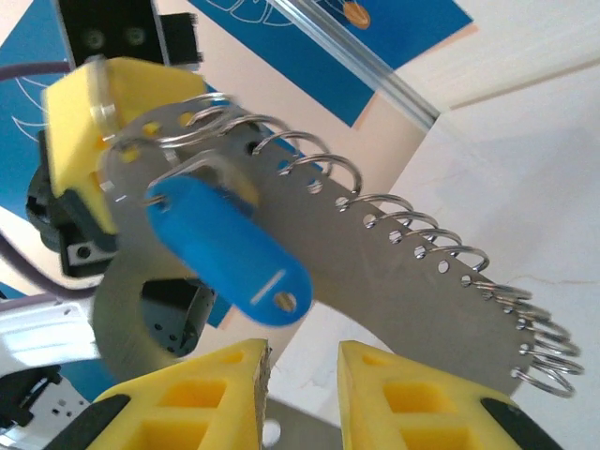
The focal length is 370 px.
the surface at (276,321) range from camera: 0.091 metres
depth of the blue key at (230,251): 0.089 metres
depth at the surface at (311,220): 0.104 metres
